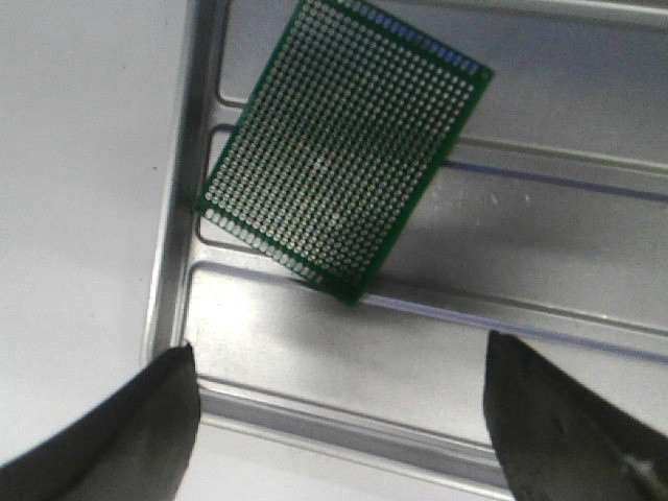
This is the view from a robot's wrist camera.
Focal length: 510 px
**Question:** Would a 5 cm advance of the TCP along its approach vector fall short of the green perforated circuit board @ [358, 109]?
[a] Yes
[b] No
**Answer:** a

**Question:** How far do the fingertips need to slide left or right to match up with the green perforated circuit board?
**Answer:** Right by 0.5 cm

**Question:** how far the shallow grey metal tray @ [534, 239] from gripper fingers
[a] 7.4 cm
[b] 10.8 cm
[c] 5.0 cm
[d] 15.7 cm
**Answer:** a

**Question:** In the gripper's own frame, what's the up/down move from the current aim to the green perforated circuit board?
[a] up by 5.3 cm
[b] down by 5.3 cm
**Answer:** a

